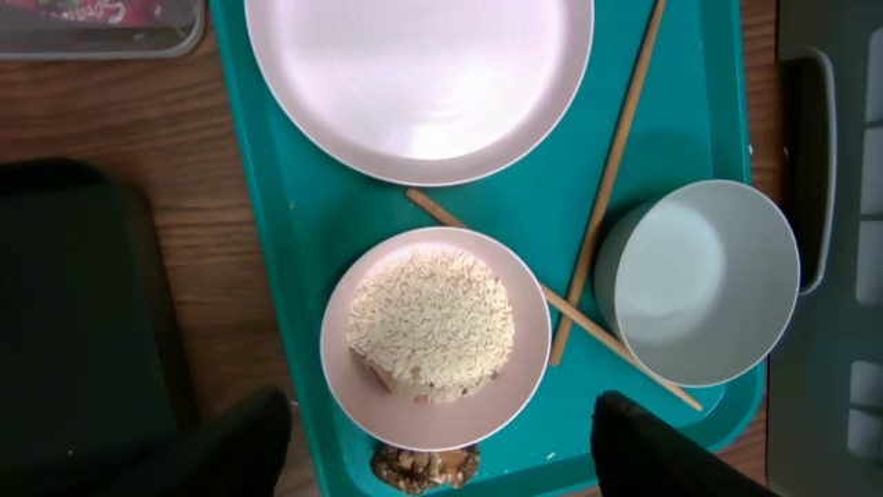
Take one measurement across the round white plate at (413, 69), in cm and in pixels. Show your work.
Actual span ≈ 16.3 cm
Edge pixels: (273, 93), (574, 93)
Apparent span = 574 - 273 = 301 px
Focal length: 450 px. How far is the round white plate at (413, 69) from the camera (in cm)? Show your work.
Depth = focal length · actual span / apparent span = 450 · 16.3 / 301 = 24.4 cm
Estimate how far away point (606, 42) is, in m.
0.273
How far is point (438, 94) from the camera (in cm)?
25.7
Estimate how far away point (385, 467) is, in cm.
25.8
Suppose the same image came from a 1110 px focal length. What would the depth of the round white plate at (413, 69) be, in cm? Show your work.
Depth = focal length · actual span / apparent span = 1110 · 16.3 / 301 = 60.1 cm
